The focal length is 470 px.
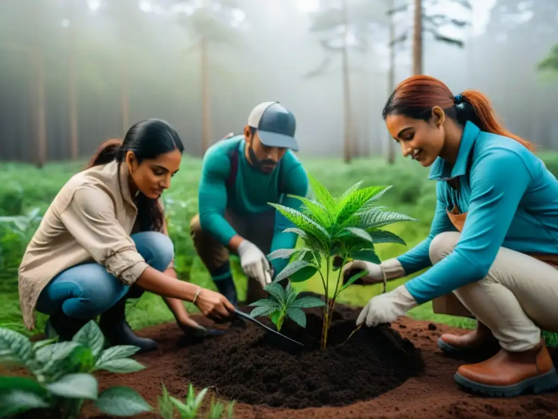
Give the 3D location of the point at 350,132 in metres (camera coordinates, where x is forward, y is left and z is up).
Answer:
(5.39, -0.82, 0.89)

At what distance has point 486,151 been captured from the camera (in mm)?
1388

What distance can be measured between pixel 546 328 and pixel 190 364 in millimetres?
1201

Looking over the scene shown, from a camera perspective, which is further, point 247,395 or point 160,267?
point 160,267

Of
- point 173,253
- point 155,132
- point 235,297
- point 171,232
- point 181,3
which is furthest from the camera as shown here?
point 181,3

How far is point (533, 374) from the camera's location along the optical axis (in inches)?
54.9

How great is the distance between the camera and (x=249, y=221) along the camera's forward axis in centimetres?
250

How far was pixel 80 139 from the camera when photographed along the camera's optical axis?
5289 mm

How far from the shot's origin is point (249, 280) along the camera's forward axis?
2602 millimetres

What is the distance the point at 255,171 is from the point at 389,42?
2554 millimetres

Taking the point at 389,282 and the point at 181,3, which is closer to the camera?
the point at 389,282

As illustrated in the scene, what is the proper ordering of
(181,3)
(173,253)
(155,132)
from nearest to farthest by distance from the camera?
(155,132) < (173,253) < (181,3)

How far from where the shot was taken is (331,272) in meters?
3.38

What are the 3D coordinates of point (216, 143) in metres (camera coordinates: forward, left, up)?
(2.35, 0.31, 0.33)

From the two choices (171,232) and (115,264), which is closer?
(115,264)

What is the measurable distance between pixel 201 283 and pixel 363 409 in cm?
186

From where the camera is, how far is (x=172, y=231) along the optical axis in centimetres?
313

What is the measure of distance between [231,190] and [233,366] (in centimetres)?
103

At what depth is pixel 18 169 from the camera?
16.2ft

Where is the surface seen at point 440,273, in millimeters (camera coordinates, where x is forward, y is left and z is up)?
(1367, -469, -186)

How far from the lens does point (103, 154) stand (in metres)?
1.86

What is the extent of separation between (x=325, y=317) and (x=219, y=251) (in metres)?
1.02

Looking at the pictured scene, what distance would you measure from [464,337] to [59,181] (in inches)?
165
